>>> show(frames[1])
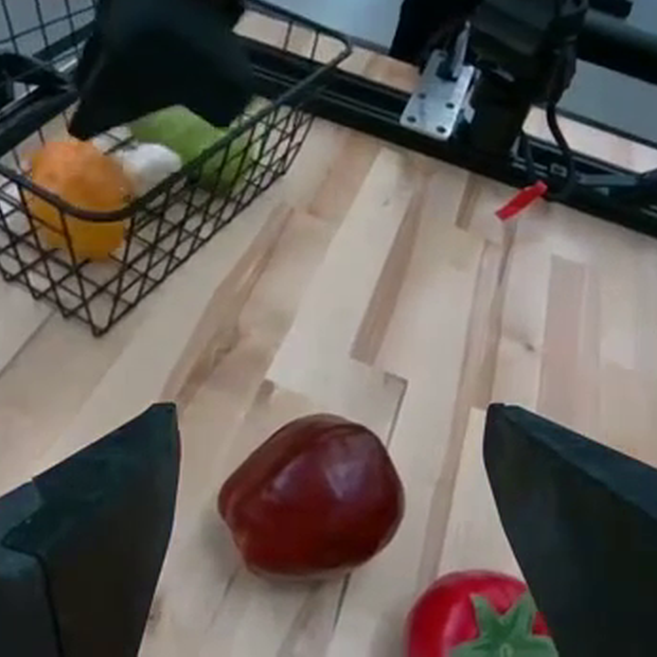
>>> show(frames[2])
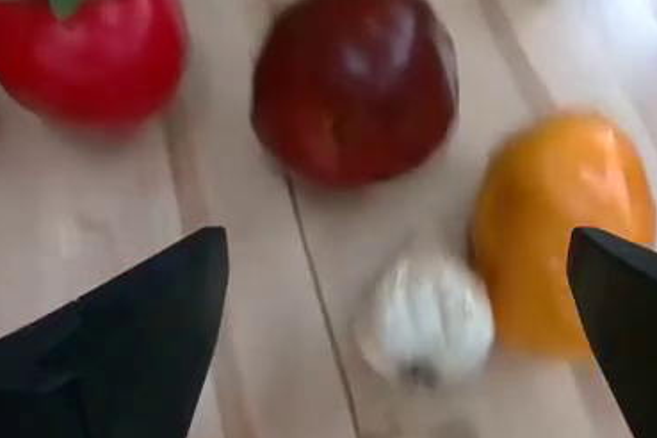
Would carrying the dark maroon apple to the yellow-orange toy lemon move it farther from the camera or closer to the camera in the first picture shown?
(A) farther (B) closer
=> A
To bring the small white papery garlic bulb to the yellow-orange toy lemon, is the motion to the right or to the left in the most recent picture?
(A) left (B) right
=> B
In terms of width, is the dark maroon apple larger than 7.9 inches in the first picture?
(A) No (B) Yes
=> A
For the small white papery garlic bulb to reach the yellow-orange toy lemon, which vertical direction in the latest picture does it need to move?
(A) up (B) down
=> A
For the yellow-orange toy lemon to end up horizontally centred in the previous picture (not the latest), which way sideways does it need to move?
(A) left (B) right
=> B
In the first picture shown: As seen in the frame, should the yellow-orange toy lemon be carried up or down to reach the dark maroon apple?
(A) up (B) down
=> B
